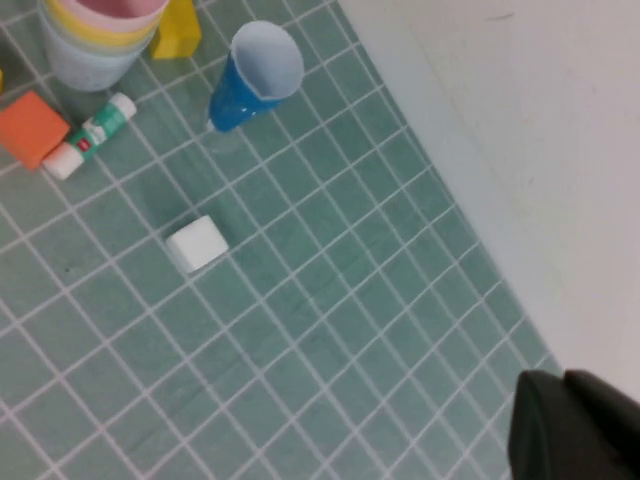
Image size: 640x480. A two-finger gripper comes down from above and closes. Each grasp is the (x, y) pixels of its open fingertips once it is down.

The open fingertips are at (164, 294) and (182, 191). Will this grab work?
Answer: No

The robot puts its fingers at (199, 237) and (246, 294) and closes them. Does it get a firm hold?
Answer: No

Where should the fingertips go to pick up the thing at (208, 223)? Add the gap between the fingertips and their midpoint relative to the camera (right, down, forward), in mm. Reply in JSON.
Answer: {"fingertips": [[166, 265], [219, 227]], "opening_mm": 57, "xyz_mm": [-99, -2, 508]}

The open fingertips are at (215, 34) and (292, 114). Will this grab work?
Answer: Yes

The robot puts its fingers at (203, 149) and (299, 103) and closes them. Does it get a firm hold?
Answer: No

